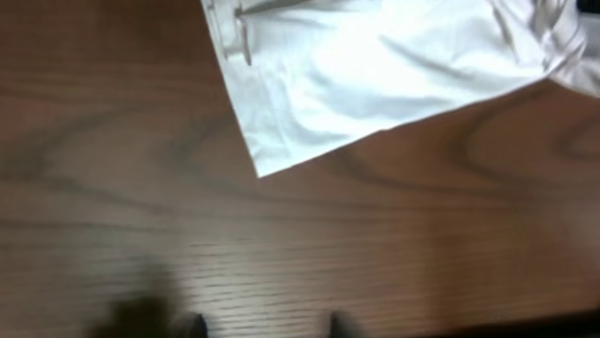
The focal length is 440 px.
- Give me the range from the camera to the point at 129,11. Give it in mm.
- 255 mm
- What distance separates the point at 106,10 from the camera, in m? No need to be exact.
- 0.25 m
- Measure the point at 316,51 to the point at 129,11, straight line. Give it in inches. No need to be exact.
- 5 in
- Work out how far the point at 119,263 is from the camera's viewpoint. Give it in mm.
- 283 mm
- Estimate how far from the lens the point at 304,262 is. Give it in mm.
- 322 mm
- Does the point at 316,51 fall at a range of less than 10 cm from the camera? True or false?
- False
